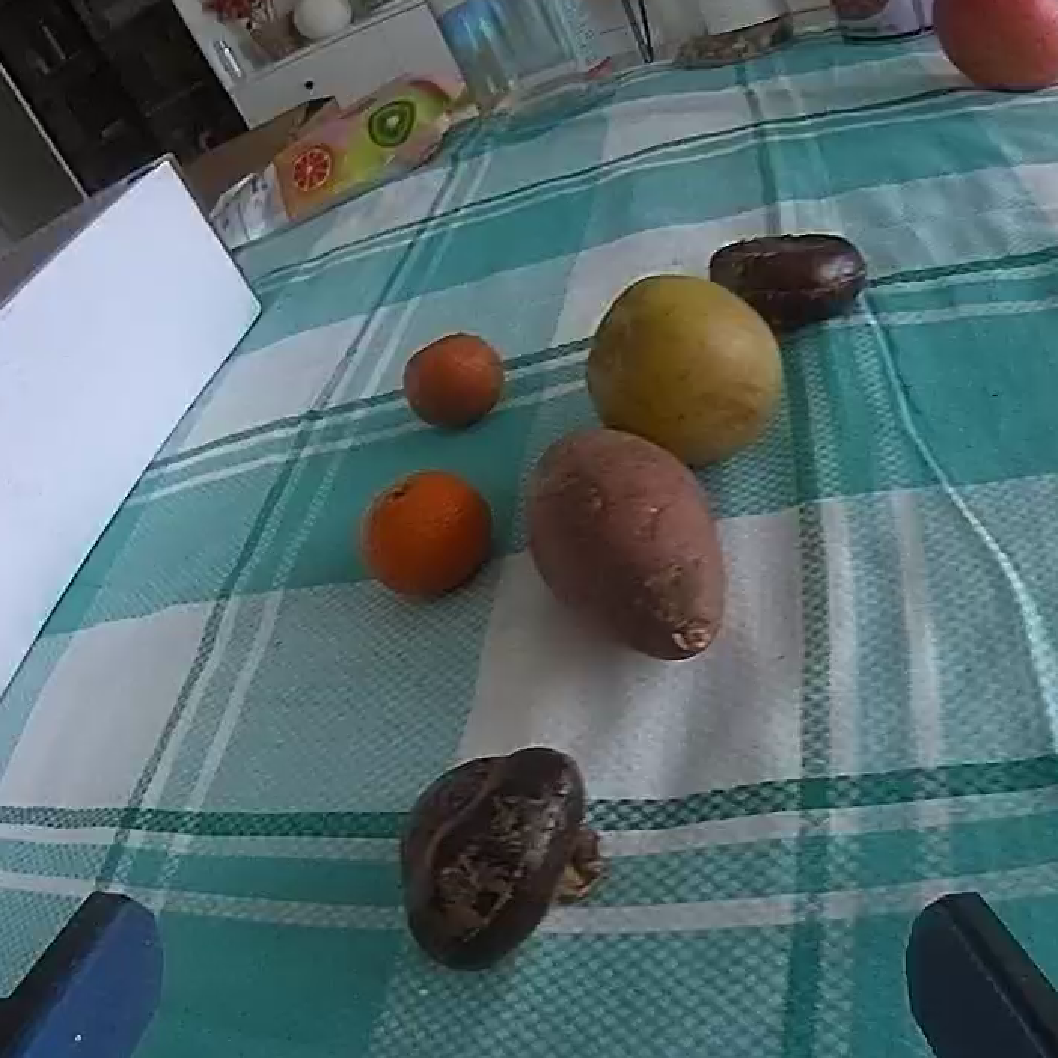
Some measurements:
In the camera's view, which way would the red apple need to slide to line up with the orange near (427, 529): left or right? Answer in JSON. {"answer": "left"}
With x increasing to the right across the image, is the x-coordinate of the orange near (427, 529) greater than that of the red apple? Answer in JSON. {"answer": "no"}
